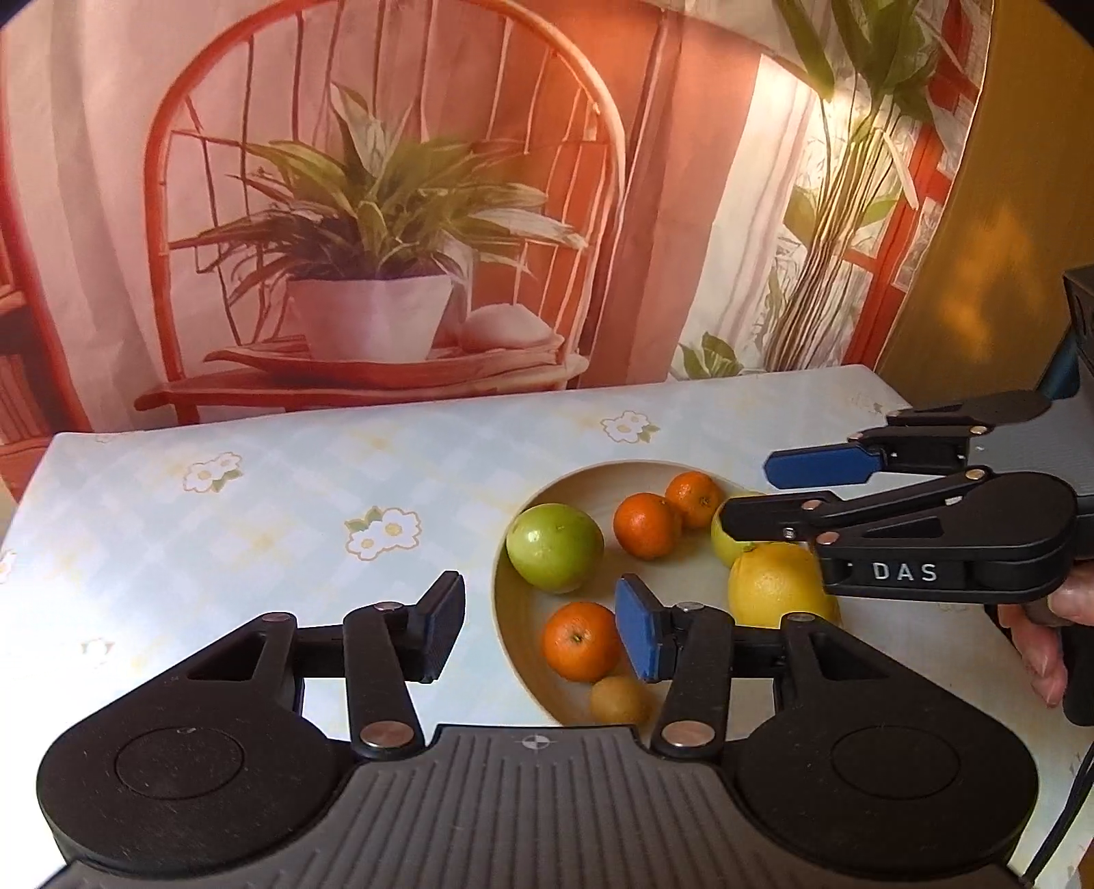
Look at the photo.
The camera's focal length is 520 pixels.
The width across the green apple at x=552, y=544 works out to 46 mm.
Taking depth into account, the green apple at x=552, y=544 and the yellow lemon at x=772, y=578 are 111 mm apart.
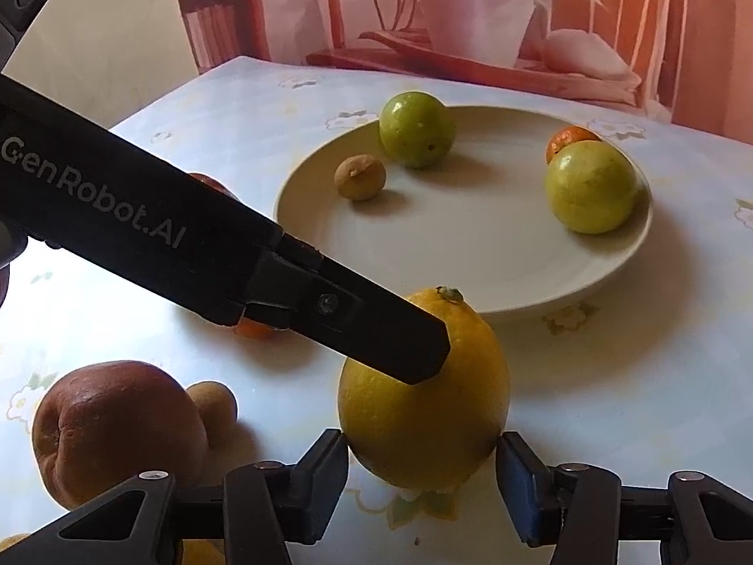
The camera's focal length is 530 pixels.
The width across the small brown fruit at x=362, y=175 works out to 29 mm.
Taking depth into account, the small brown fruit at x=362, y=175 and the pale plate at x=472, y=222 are 66 mm apart.
